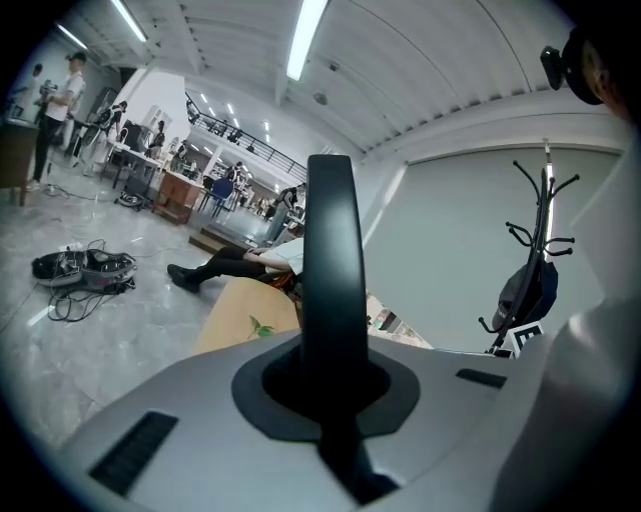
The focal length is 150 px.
(1) The spot at 216,180 — depth? Reply in plain English.
Solution: 2.65 m.
(2) Which one is less deep in the scene, the spot at 217,206 or the spot at 382,262? Reply in plain English.
Solution: The spot at 382,262 is nearer the lens.
(3) camera to the spot at 436,174 distance pls
Reply in plain English.
Solution: Depth: 1.49 m.
